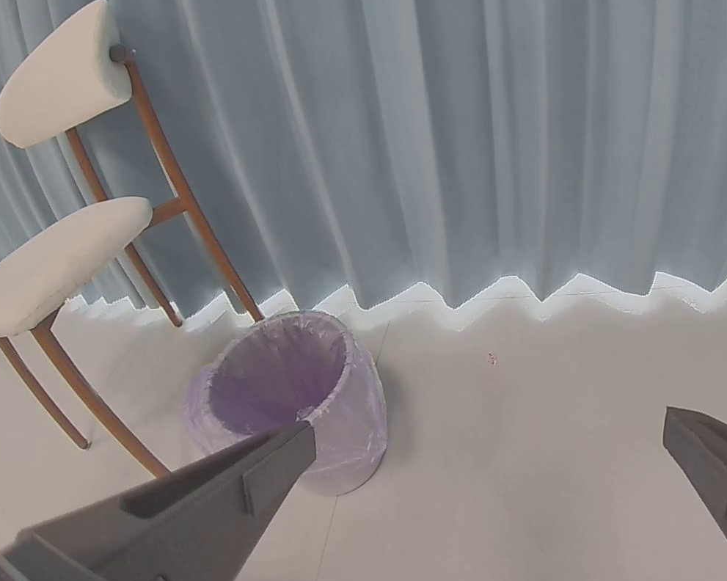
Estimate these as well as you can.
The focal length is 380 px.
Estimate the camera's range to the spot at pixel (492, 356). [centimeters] That's 74.7 cm.
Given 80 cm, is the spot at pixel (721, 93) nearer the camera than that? Yes.
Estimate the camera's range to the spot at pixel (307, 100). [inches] Depth: 24.9 in.
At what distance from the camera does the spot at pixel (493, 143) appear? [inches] Approximately 25.7 in.
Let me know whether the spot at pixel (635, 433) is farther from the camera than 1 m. No.
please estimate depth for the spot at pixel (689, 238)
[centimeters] Close to 59.1 cm.
